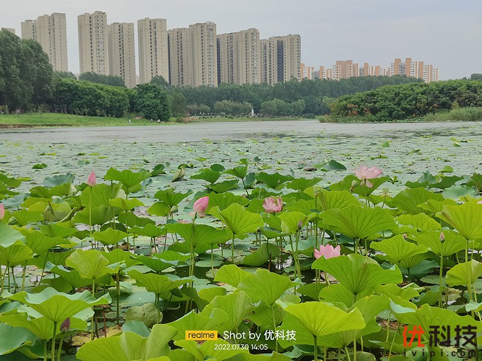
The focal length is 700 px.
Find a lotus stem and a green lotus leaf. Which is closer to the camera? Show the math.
Lotus stem: pixel (440, 281), depth ≈ 439.9 cm
Green lotus leaf: pixel (59, 302), depth ≈ 359.5 cm
Comparison: 359.5 < 439.9
Closer to the camera: green lotus leaf
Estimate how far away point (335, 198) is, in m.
5.693
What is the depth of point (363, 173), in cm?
590.4
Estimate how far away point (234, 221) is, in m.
5.129
